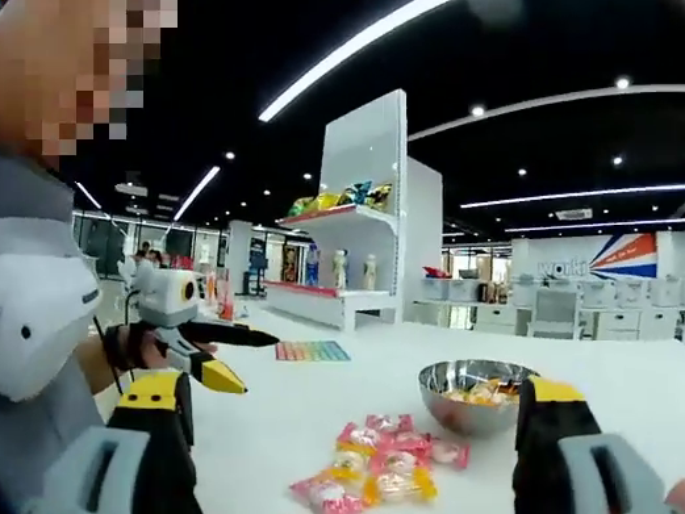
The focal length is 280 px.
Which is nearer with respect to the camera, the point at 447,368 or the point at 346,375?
the point at 447,368

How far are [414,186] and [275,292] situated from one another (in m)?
2.53

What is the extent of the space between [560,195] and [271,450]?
5508 millimetres

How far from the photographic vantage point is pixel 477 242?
5.68m

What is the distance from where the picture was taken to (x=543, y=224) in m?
5.37

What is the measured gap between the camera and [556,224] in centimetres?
514.8

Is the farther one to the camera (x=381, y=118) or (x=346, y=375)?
(x=381, y=118)

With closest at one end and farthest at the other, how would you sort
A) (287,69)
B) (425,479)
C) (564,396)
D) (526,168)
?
(564,396), (425,479), (287,69), (526,168)

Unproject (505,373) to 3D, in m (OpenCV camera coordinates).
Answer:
(0.267, 0.197, 0.372)

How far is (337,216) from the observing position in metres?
1.30

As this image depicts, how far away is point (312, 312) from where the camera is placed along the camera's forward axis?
129.3 centimetres

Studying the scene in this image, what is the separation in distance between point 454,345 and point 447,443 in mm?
680

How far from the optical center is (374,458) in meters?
0.27

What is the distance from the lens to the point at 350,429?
0.34 meters

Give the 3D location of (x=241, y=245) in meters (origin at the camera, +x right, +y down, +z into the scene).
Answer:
(-3.104, -0.347, 8.111)

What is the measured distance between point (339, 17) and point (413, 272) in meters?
2.79

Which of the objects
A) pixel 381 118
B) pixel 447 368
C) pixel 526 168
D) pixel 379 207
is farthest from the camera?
pixel 526 168

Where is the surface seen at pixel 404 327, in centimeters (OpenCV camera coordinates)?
(28.1, 32.7, 122.2)

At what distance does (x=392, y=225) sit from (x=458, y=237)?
4.92m

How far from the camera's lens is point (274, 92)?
2.61 m

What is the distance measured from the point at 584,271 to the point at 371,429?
29.413ft

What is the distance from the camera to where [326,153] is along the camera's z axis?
6.278 ft

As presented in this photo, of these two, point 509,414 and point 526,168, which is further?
point 526,168
